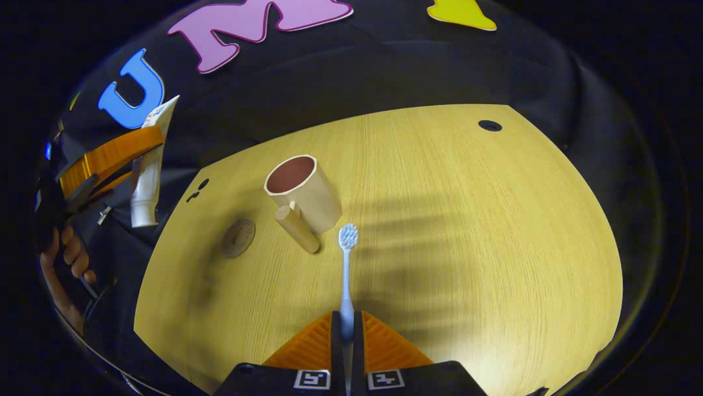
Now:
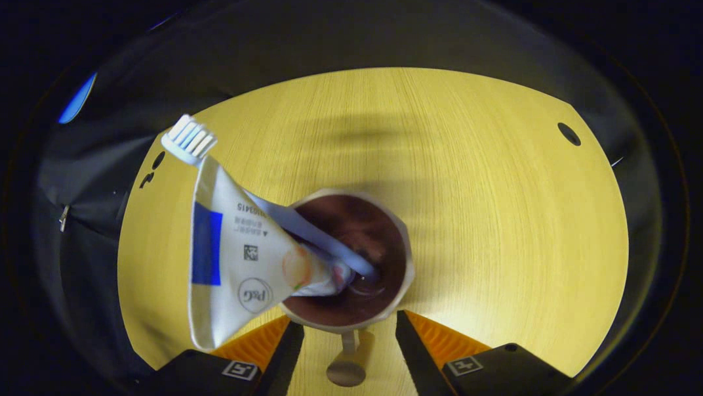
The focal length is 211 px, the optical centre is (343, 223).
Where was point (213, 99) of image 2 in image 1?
[244, 144]
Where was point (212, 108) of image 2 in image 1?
[245, 151]
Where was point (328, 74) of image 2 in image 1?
[319, 127]
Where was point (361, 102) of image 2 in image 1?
[334, 141]
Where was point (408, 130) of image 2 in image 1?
[356, 151]
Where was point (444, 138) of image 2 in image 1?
[376, 150]
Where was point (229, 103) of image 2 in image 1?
[259, 147]
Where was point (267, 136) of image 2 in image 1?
hidden
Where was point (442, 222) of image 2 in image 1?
[367, 189]
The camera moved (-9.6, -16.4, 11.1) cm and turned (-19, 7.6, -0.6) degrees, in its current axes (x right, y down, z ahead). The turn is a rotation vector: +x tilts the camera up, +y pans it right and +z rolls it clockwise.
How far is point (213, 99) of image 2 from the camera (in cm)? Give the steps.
Match in image 1: (244, 144)
Lens distortion: too large to triangulate
Depth ≈ 29.3 cm
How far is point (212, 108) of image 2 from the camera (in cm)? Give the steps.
Match in image 1: (245, 151)
Lens distortion: too large to triangulate
Depth ≈ 32.9 cm
